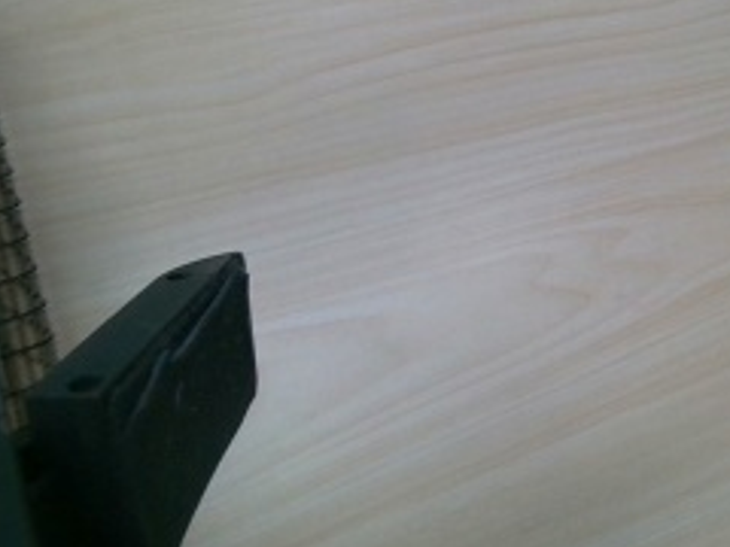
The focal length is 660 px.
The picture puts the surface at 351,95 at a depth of 28.3cm.
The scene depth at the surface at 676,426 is 25.3cm.
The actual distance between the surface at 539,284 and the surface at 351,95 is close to 11.3cm.
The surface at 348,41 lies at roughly 29.1cm from the camera.
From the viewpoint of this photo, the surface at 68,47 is 27.5cm away.
